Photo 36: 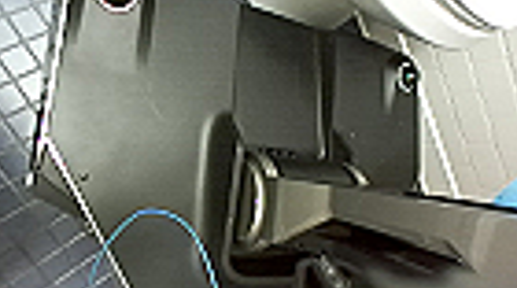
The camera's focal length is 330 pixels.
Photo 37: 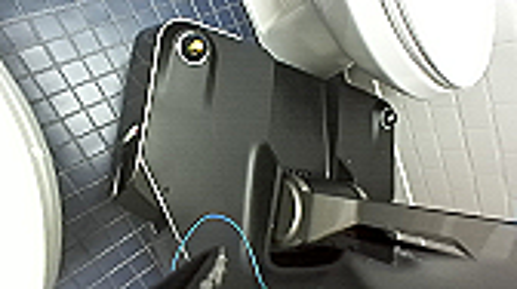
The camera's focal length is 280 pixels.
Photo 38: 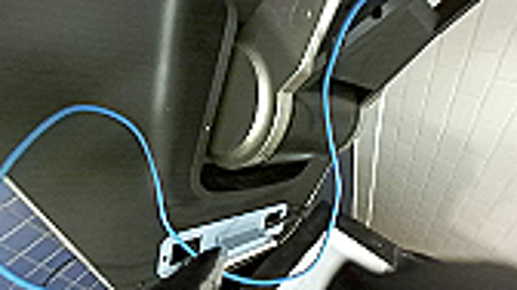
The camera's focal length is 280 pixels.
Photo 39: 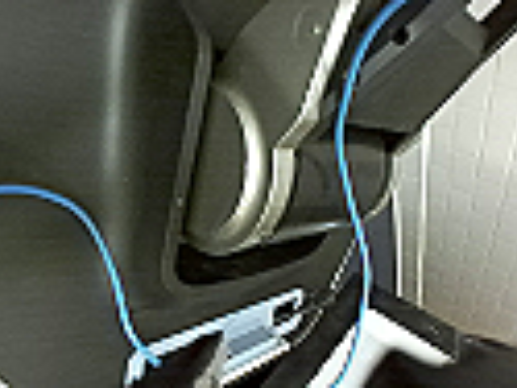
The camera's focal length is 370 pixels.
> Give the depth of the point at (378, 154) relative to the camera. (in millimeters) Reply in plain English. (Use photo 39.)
It's 292 millimetres away.
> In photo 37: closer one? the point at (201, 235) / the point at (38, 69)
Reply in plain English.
Should be the point at (201, 235).
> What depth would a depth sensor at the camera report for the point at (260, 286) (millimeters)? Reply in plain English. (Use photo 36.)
I'd estimate 475 millimetres.
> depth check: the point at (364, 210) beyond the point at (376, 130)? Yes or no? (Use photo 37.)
no
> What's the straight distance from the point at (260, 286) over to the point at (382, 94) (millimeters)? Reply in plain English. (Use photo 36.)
Best guess: 414 millimetres.
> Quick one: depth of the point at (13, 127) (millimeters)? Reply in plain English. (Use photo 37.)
It's roughly 226 millimetres from the lens.
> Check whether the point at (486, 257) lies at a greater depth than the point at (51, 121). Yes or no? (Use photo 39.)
yes
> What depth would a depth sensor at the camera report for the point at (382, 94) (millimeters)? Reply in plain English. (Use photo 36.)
Approximately 637 millimetres.
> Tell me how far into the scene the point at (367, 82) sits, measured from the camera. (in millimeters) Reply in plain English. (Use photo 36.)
The camera is 619 millimetres from the point at (367, 82).
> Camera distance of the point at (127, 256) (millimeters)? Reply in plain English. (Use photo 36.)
Close to 389 millimetres.
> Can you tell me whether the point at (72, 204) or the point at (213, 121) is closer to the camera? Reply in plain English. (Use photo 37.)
The point at (213, 121).
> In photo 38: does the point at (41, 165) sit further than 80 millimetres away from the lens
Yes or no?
yes
